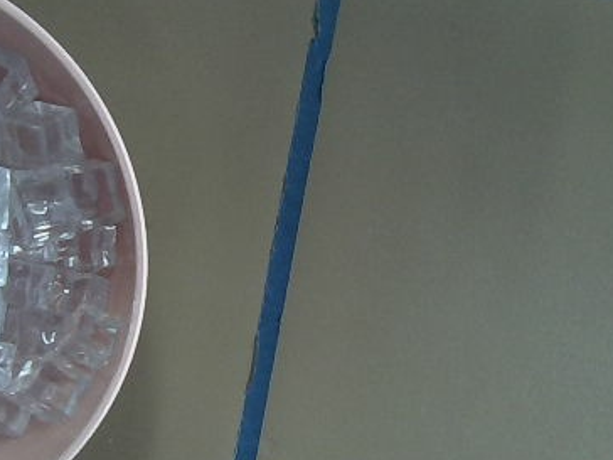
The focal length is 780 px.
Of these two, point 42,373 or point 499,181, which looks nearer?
point 42,373

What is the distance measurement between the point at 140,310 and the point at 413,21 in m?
0.184

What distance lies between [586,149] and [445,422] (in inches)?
5.40

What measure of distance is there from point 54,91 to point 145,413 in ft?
0.485

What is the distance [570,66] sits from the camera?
1.166 ft

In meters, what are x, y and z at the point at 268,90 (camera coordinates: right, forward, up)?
(-0.017, 0.351, 0.062)

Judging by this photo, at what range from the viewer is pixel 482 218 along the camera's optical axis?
13.97 inches

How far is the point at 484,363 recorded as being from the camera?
0.356 m

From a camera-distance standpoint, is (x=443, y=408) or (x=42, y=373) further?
(x=443, y=408)

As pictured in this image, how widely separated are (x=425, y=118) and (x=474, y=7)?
0.052m

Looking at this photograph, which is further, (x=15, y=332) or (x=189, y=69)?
(x=189, y=69)

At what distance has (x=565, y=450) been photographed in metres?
0.357

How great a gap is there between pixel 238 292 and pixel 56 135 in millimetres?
106

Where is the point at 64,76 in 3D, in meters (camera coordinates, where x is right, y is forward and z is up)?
(-0.083, 0.267, 0.052)

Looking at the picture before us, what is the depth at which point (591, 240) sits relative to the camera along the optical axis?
35.7 cm

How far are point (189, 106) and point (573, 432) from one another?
0.748 feet

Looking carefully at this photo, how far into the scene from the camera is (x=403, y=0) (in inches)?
13.89

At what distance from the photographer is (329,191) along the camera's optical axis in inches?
13.86

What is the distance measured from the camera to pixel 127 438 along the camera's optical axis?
1.145 feet

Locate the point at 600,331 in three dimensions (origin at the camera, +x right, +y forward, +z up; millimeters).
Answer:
(132, 357, -46)

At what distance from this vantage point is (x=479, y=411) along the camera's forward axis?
356mm
